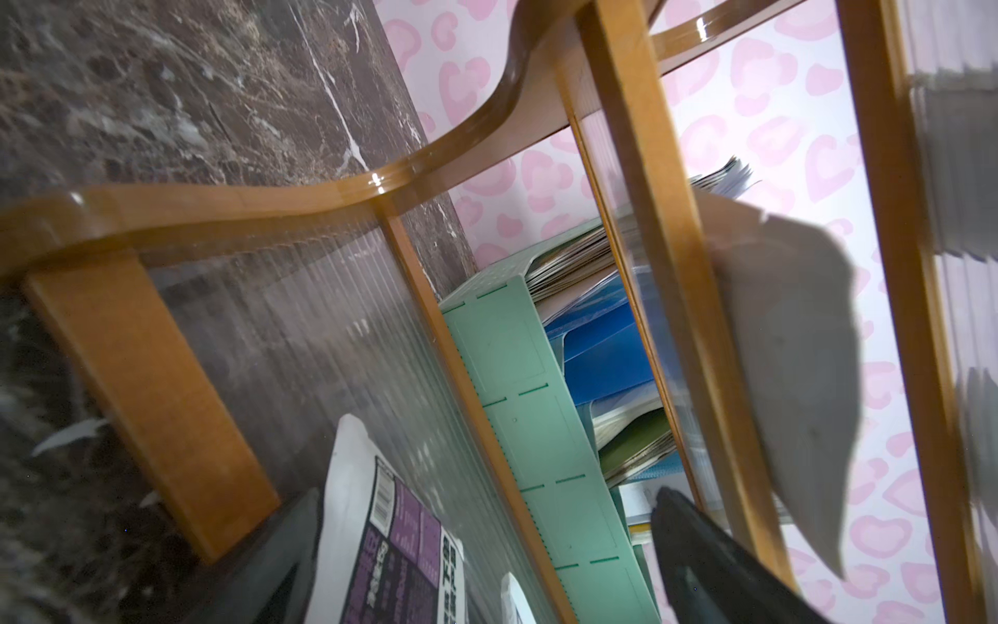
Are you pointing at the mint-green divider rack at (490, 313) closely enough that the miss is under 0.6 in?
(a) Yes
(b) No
b

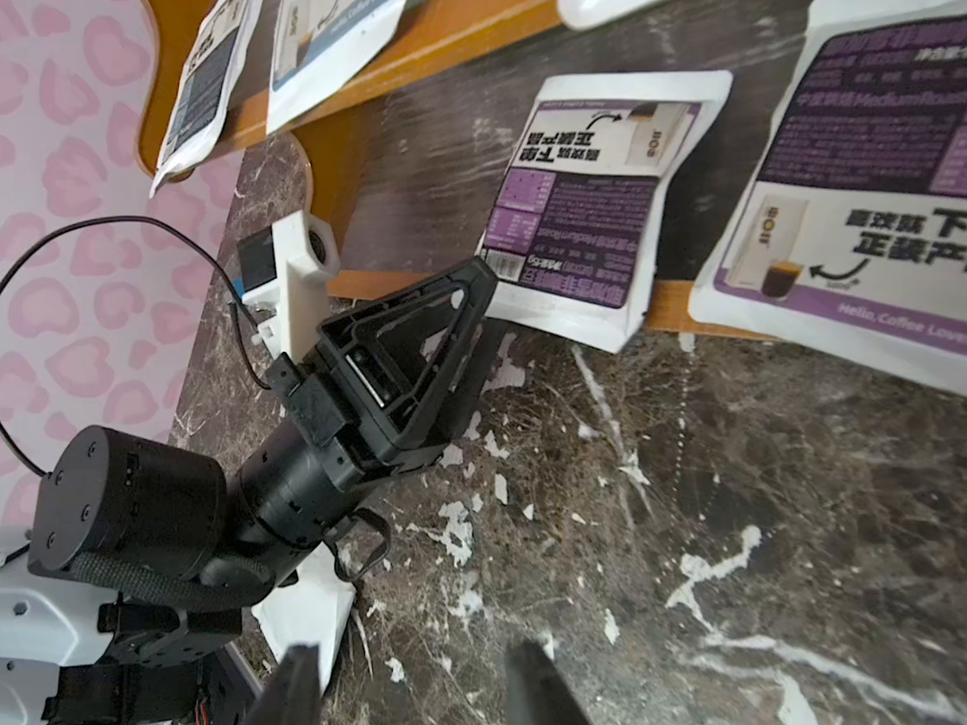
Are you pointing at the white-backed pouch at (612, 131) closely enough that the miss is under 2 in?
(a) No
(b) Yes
a

